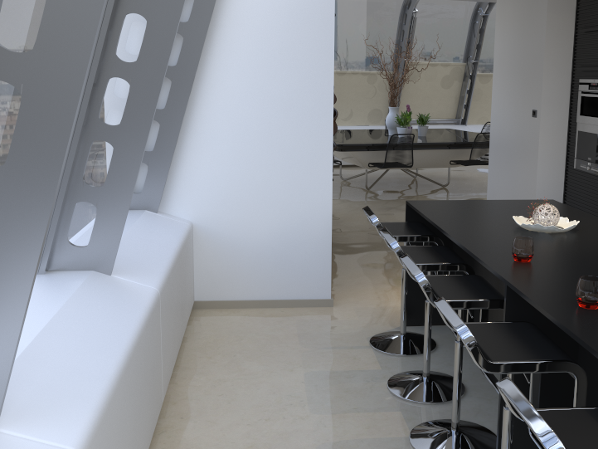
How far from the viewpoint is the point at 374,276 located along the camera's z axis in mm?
6140

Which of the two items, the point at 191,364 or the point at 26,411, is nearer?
the point at 26,411

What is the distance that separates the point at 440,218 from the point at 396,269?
88.6 inches

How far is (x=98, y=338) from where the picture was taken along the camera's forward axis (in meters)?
2.81

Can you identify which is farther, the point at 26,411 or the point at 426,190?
the point at 426,190

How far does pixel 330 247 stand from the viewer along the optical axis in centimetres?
527

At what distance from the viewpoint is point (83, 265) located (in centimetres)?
352

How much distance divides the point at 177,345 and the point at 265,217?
126 cm

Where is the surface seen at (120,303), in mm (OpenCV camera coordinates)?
(-767, 339, 3231)

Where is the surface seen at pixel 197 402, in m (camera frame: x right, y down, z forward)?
(-0.51, 0.91, 3.82)

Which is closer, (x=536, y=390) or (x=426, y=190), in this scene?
(x=536, y=390)

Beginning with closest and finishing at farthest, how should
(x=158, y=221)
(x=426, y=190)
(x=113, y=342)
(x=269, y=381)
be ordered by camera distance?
(x=113, y=342) → (x=269, y=381) → (x=158, y=221) → (x=426, y=190)

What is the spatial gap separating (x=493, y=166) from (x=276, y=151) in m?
3.81

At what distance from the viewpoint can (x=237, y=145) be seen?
201 inches

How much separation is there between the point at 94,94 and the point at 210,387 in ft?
5.42

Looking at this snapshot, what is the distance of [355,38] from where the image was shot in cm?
1301

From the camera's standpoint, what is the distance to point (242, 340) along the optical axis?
15.4 feet

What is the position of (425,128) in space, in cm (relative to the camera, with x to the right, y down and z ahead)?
(193, -146, 1104)

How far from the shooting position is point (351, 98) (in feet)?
44.2

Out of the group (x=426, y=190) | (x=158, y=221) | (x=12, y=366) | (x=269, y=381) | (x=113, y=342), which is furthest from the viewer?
(x=426, y=190)

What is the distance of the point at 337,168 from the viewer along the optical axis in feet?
43.2

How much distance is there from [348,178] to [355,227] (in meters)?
3.62

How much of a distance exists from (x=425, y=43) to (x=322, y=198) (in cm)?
909
